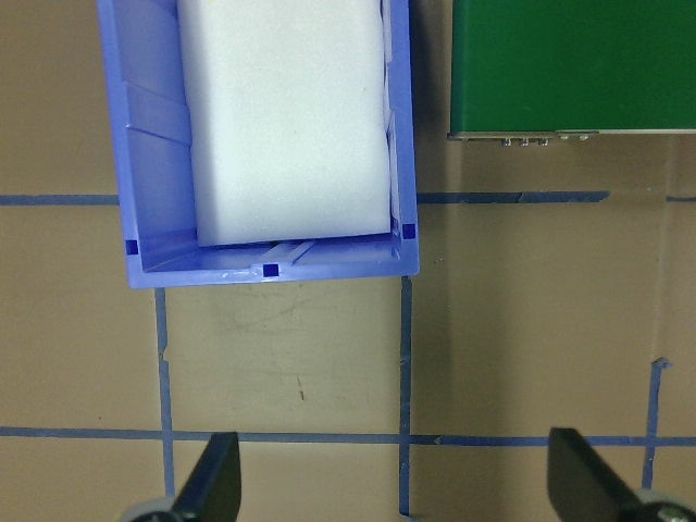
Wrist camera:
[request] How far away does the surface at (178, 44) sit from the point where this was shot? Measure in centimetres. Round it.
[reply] 42 centimetres
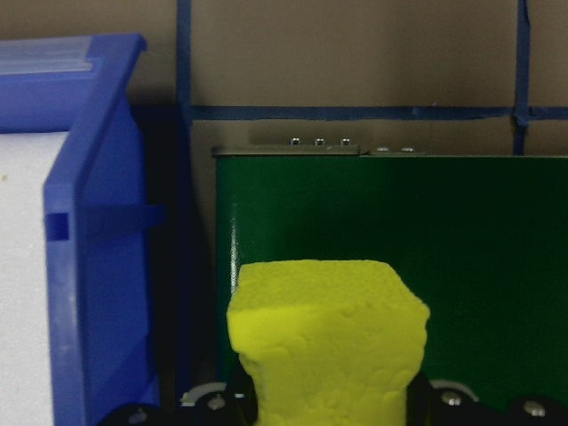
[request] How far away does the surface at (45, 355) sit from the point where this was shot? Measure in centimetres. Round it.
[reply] 24 centimetres
